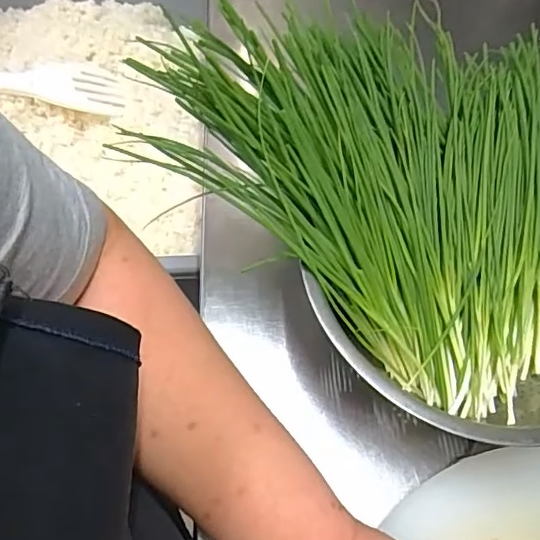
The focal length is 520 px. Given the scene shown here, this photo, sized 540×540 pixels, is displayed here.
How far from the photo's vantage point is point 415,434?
0.394 meters

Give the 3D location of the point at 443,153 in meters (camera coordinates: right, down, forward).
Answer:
(0.141, -0.094, 0.425)

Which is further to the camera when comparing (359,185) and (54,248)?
(359,185)

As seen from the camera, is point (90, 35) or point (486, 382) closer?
point (486, 382)

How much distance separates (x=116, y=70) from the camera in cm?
82.8

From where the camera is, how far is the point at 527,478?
361mm

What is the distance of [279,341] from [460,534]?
187 mm

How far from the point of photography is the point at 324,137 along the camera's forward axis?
0.382 metres

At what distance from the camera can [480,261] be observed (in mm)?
395

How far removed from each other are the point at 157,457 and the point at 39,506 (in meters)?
0.157

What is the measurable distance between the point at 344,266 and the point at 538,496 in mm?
210

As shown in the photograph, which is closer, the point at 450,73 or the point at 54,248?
the point at 54,248

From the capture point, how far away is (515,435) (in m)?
0.319

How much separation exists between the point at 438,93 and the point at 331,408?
0.273 m

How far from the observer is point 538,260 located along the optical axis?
41.2 cm

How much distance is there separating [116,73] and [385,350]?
653 mm

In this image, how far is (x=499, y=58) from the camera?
0.457 metres

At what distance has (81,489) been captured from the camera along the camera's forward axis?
15.3 centimetres

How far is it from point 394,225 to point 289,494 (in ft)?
0.676

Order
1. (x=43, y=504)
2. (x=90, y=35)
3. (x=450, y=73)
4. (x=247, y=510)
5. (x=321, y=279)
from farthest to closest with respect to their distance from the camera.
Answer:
(x=90, y=35) > (x=450, y=73) > (x=321, y=279) > (x=247, y=510) > (x=43, y=504)

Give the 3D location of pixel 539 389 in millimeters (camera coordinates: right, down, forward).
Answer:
(209, 93, 399)

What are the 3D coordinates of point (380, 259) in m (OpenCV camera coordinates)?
(0.083, -0.008, 0.389)

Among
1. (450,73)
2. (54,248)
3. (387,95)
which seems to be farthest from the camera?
(450,73)
